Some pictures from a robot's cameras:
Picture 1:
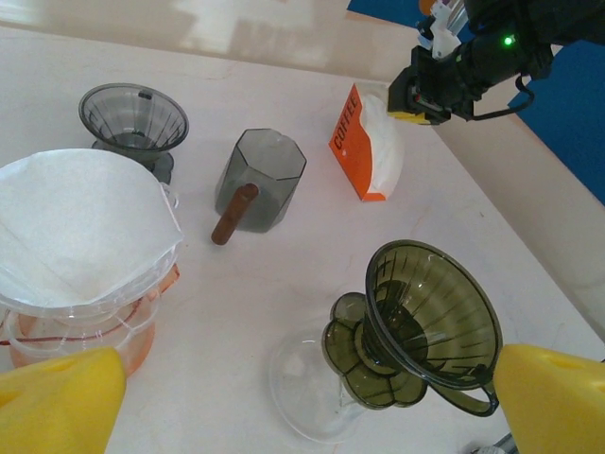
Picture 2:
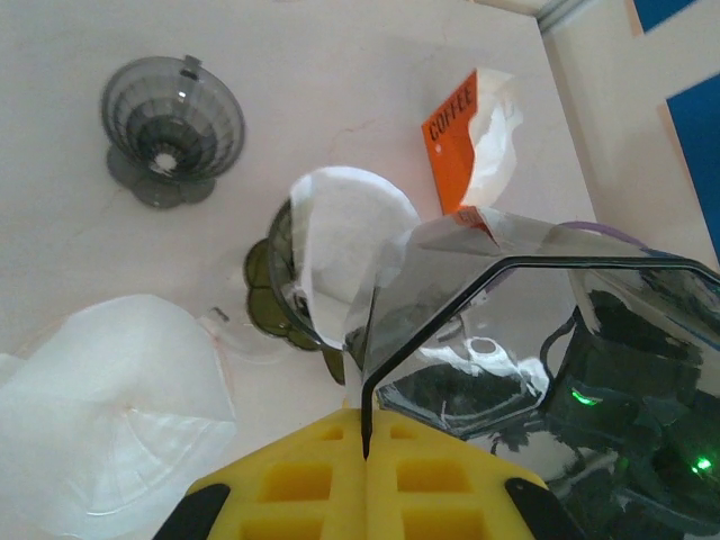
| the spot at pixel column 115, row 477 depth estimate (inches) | 9 |
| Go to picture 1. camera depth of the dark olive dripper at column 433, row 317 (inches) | 11 |
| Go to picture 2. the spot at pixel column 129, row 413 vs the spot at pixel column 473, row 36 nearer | spot at pixel column 129, row 413 |
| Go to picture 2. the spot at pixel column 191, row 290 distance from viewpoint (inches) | 16 |
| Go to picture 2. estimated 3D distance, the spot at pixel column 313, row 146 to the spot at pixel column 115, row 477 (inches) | 15 |
